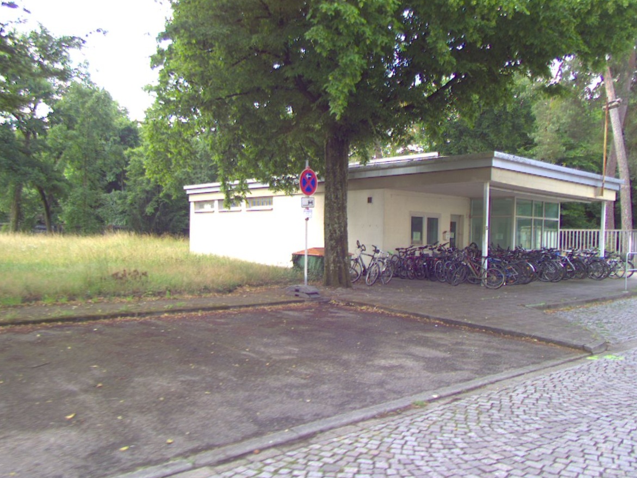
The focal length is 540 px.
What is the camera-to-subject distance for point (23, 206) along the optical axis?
2158 inches

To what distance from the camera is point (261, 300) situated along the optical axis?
11022mm

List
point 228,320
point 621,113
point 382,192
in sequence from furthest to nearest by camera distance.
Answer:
point 621,113 > point 382,192 > point 228,320

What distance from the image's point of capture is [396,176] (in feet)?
61.2

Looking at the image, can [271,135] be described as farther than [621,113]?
No

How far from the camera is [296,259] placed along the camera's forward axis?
1663cm

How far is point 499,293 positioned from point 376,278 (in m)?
3.96

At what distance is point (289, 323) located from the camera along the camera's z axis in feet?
30.0

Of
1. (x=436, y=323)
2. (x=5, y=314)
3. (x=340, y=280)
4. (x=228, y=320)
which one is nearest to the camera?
(x=5, y=314)

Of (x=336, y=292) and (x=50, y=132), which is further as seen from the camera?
(x=50, y=132)

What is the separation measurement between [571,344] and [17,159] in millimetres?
47437

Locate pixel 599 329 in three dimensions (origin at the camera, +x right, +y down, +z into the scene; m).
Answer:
(5.20, 1.63, 10.67)

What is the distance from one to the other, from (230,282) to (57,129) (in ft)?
119

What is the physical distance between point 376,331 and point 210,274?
5527 mm

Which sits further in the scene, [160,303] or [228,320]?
[160,303]

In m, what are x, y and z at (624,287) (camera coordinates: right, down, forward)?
(9.40, 1.43, 17.78)

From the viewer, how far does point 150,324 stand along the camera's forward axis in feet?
27.3

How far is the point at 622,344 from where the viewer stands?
9374 mm

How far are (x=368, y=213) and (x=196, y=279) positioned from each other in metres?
9.05

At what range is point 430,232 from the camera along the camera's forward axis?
21921mm

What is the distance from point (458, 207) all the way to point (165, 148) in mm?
12186

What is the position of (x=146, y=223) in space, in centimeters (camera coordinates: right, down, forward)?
(-1624, -143, 4943)

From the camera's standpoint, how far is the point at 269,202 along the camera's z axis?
23.8 meters
